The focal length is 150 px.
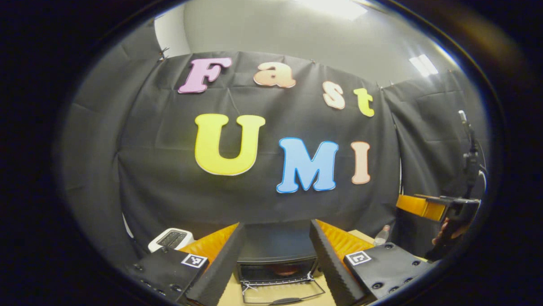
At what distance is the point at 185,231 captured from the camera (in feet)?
1.451

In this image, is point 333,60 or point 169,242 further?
point 333,60

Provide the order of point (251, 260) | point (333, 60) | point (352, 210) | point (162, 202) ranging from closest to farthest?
point (251, 260) < point (162, 202) < point (352, 210) < point (333, 60)

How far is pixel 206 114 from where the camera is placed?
67.6 centimetres

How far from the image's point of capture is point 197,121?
0.661 meters

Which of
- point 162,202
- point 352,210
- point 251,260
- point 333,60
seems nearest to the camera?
point 251,260

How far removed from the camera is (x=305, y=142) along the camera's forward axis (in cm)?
75.7

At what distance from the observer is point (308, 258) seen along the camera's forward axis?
1.054 feet

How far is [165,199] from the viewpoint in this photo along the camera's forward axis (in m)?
0.563

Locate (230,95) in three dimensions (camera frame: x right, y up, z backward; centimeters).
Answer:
(-22.6, 36.1, -72.1)

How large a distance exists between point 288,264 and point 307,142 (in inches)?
25.63

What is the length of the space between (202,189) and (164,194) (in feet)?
0.768

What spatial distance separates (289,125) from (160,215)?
0.917m

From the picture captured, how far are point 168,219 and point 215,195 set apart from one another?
1.141 ft

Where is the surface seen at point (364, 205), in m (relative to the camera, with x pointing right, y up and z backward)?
(0.641, -0.402, -0.786)

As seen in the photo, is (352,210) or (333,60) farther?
(333,60)

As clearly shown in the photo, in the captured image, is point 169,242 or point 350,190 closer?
point 169,242

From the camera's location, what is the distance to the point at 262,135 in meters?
0.719

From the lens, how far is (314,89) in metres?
0.819

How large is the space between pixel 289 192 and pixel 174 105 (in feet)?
2.766

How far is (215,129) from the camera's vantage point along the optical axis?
67.3 cm

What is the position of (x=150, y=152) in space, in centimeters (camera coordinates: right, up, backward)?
(-65.8, 1.4, -57.7)

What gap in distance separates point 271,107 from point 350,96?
616mm
